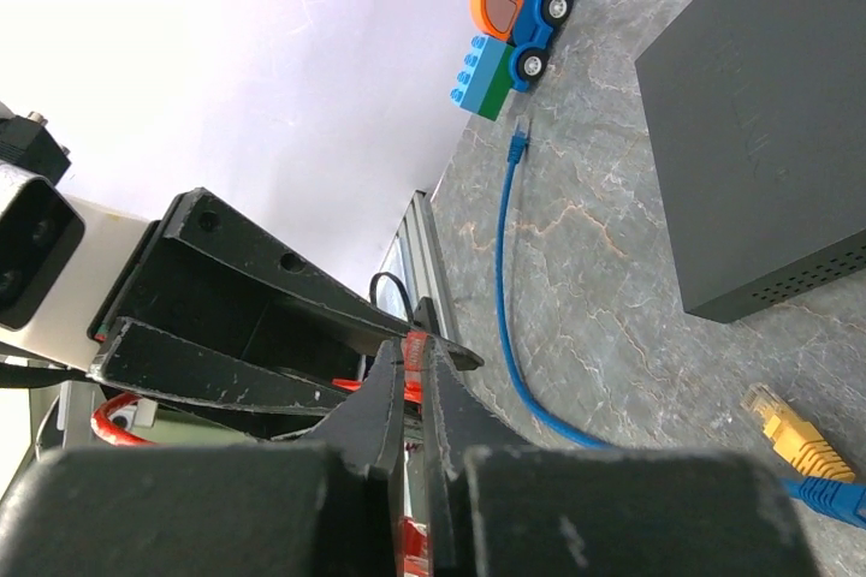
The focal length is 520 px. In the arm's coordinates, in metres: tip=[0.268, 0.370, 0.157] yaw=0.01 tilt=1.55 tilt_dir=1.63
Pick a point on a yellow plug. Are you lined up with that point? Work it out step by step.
Yellow plug: at (804, 450)
Where the gripper would land, going straight down: (766, 432)
Error right in the image: about 0.017 m
Error up in the image: about -0.014 m
Image right, in the arm's axes = (cos(yaw), sin(yaw)) = (cos(0.01), sin(0.01)) = (1.000, 0.010)
Image up, in the arm's axes = (-sin(yaw), cos(yaw)) = (-0.010, 1.000)
Move = error right * image right + error up * image up = 0.017 * (1.000, 0.010) + (-0.014) * (-0.010, 1.000) = (0.017, -0.014) m
Target = tip + move = (0.268, 0.370) + (0.017, -0.014) = (0.285, 0.356) m
Distance to move = sqrt(0.017^2 + (-0.014)^2) = 0.022 m
Lined up (within 0.02 m)? 0.022 >= 0.02, so no
